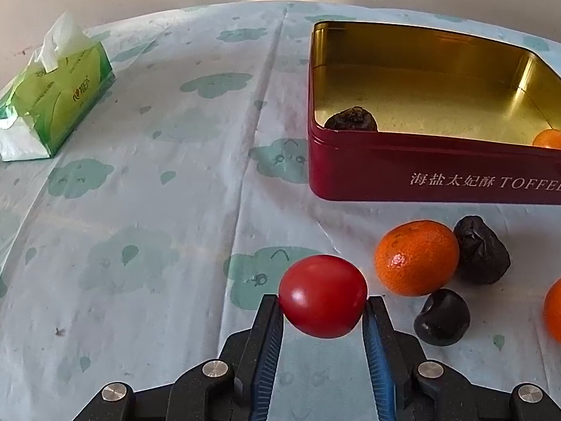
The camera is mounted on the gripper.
To move the red tomato at (322,304) onto the spot of the tissue pack by the shortest path, which way does it go in the image, right or left?
a: right b: left
Answer:
b
What sign is the toffee tin at (457,183)'s horizontal offset from centre if leftward counts as positive, negative or positive?
a: positive b: negative
Answer:
b
If the red tomato at (322,304) tows the tissue pack behind it, which way is the pair heading in the image, left or right?
a: right b: left
Answer:
a
